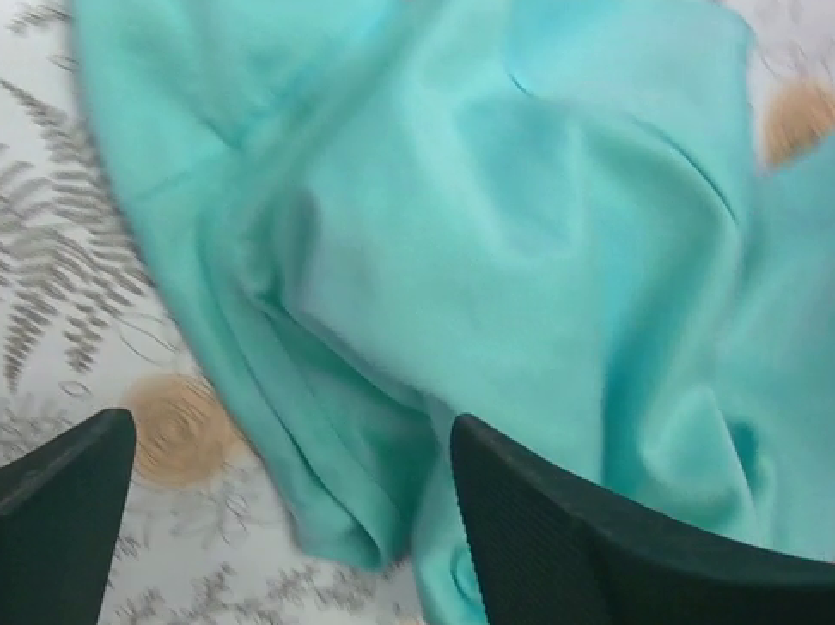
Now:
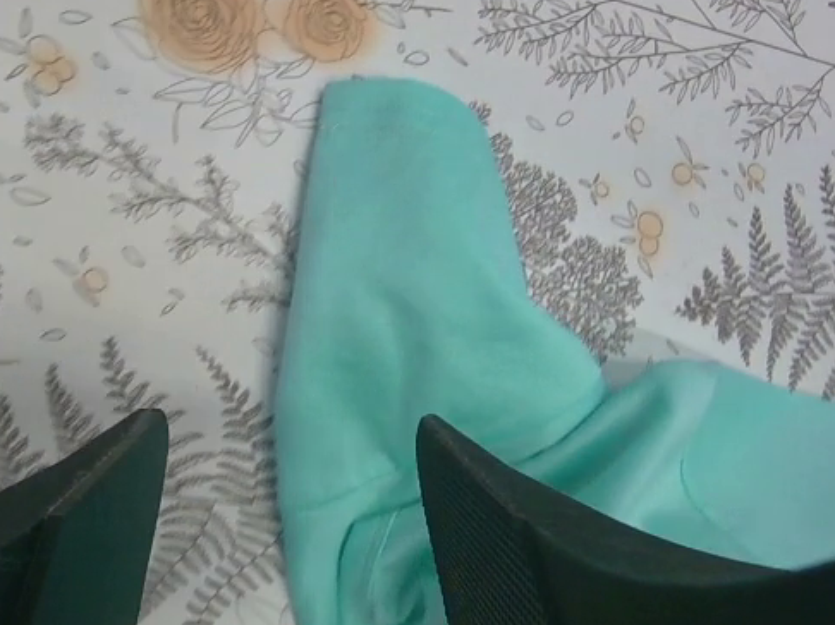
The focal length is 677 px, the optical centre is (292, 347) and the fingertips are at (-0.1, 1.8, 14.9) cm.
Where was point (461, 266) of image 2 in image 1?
out of view
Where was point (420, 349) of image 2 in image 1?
out of view
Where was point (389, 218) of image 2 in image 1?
out of view
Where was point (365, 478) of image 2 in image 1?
[196, 160]
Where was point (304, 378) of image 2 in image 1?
[106, 70]
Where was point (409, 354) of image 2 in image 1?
[194, 7]
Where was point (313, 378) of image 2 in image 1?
[116, 73]
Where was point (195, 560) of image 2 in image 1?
[58, 288]
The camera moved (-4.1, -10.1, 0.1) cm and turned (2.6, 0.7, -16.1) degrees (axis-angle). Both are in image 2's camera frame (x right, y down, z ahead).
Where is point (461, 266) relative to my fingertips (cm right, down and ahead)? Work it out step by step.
Same point in image 1: out of view, so can't triangulate
Depth ~ 21.0 cm
Right of the camera = (x - centre x) * depth / focal length = (461 - 292) * 21.0 / 677 = 5.2 cm
Down from the camera = (y - centre y) * depth / focal length = (266 - 347) * 21.0 / 677 = -2.5 cm
Offset = (right, down, depth) - fingertips = (5.2, -2.5, 21.0) - (-0.1, 1.8, 14.9) = (5.3, -4.3, 6.1) cm
Between the fingers? no
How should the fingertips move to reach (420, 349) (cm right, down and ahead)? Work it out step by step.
Same point in image 1: out of view, so can't triangulate
Depth ~ 21.2 cm
Right of the camera = (x - centre x) * depth / focal length = (420 - 292) * 21.2 / 677 = 4.0 cm
Down from the camera = (y - centre y) * depth / focal length = (349 - 347) * 21.2 / 677 = 0.1 cm
Offset = (right, down, depth) - fingertips = (4.0, 0.1, 21.2) - (-0.1, 1.8, 14.9) = (4.1, -1.7, 6.3) cm
Between the fingers? no
